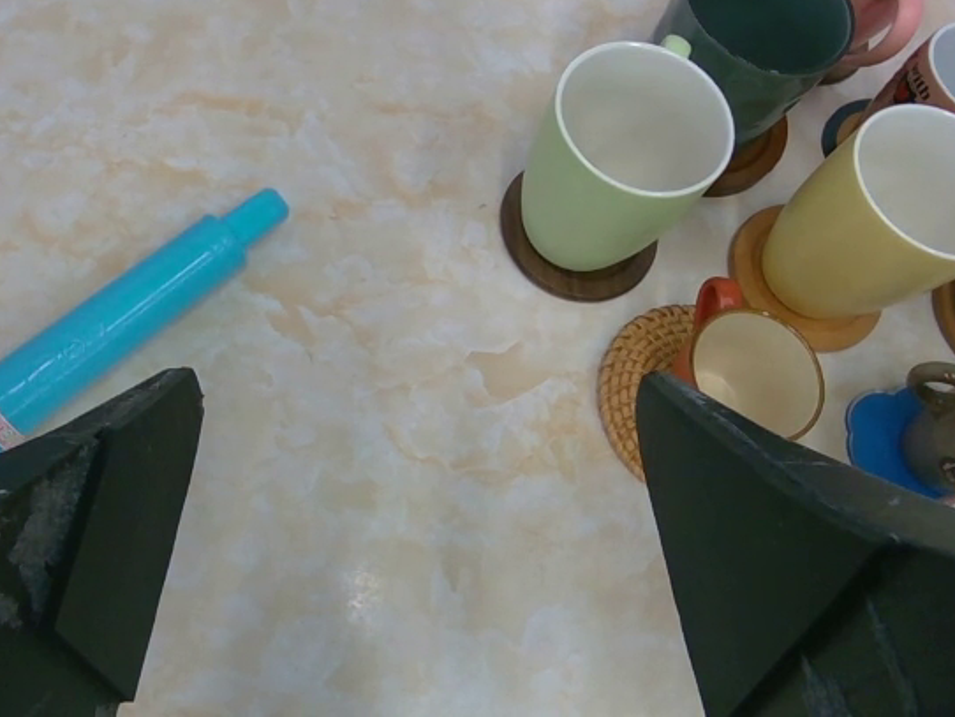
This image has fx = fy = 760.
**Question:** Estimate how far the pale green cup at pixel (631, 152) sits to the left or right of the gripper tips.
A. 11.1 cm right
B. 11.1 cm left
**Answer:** A.

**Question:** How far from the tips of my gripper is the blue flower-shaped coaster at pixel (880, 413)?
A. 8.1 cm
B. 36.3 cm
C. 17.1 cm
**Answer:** B.

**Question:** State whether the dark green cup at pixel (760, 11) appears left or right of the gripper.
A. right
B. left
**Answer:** A.

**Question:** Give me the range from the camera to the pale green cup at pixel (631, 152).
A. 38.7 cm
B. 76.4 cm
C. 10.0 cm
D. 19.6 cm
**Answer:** A.

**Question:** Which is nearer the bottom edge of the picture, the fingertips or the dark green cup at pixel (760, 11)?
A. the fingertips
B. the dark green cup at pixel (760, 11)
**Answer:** A.

